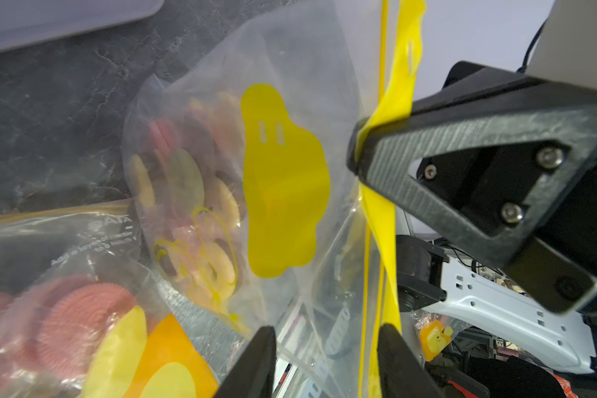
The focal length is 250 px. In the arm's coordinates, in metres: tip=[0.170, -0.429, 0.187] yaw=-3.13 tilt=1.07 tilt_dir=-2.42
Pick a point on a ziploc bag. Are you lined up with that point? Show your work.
Ziploc bag: pixel (75, 344)
Spot straight below the gripper: (146, 289)
Gap right in the picture ≈ -0.044 m
Gap up in the picture ≈ -0.014 m
Picture right, in the arm's axes = (cos(yaw), sin(yaw)) = (cos(-3.13), sin(-3.13)) = (-1.000, -0.012)
Picture up, in the arm's axes = (-sin(yaw), cos(yaw)) = (0.012, -1.000)
Move = gap right × picture right + gap up × picture up = -0.044 × (-1.000, -0.012) + (-0.014) × (0.012, -1.000) = (0.044, 0.015) m
Target = tip + move = (0.170, -0.429) + (0.044, 0.015) = (0.214, -0.414) m
Distance to move = √(0.044² + 0.015²) = 0.046 m
Lined up (within 0.02 m)? 0.046 ≥ 0.02, so no
